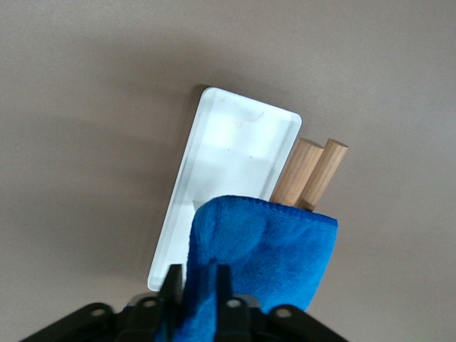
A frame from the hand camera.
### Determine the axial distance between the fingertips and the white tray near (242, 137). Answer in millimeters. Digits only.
141

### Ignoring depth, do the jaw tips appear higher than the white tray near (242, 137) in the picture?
no

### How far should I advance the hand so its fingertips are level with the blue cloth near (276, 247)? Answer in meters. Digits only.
0.010

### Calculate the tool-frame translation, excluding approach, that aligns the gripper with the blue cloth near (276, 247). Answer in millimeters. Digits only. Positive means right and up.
45, 24

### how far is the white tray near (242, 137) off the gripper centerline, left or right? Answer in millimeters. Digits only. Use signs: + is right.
35

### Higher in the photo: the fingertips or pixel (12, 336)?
the fingertips

